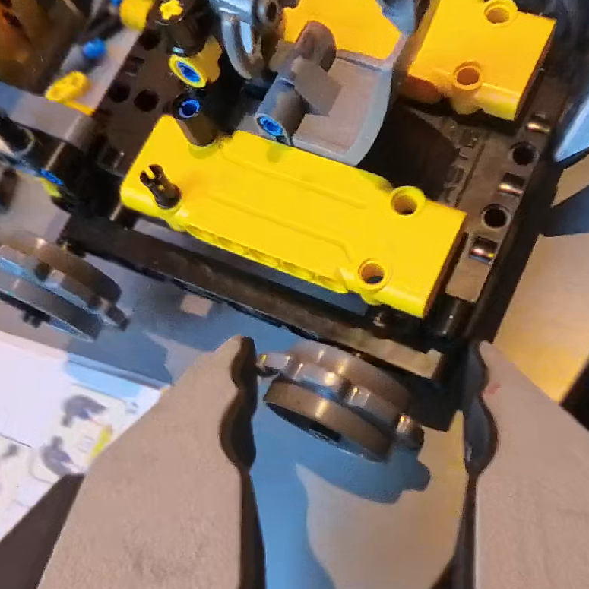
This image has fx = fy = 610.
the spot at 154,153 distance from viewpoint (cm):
14.5
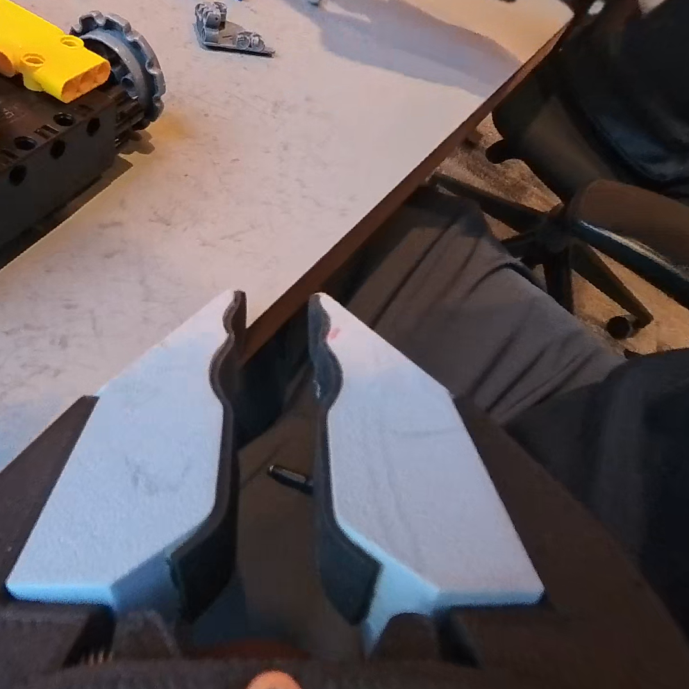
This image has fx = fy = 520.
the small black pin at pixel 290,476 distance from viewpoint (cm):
23.7
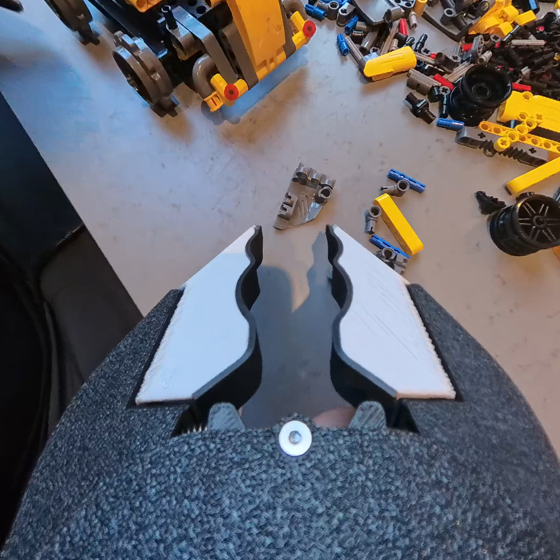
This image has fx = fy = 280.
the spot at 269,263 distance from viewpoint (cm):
16.3
